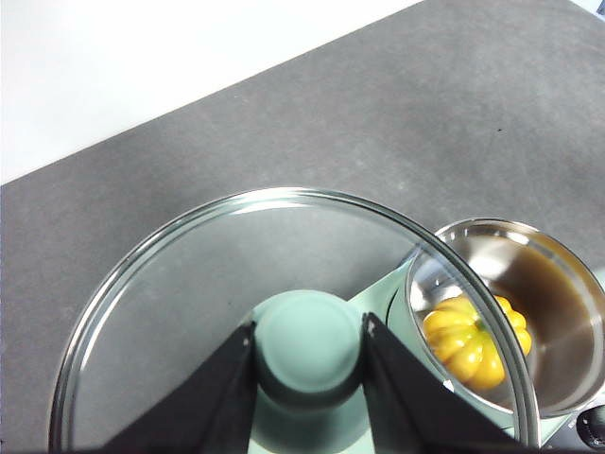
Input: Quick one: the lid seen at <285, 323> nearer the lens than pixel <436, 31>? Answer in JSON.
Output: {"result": true}
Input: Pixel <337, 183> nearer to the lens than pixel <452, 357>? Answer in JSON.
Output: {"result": false}
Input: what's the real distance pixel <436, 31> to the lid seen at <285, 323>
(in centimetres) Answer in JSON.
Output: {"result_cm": 75.0}
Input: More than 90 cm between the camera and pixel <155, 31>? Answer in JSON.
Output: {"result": false}
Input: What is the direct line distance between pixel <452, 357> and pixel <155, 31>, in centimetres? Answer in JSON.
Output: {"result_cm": 46.7}
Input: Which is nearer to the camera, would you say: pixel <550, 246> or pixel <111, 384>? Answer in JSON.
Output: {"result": "pixel <550, 246>"}
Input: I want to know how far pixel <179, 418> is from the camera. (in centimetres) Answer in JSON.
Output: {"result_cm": 7.5}
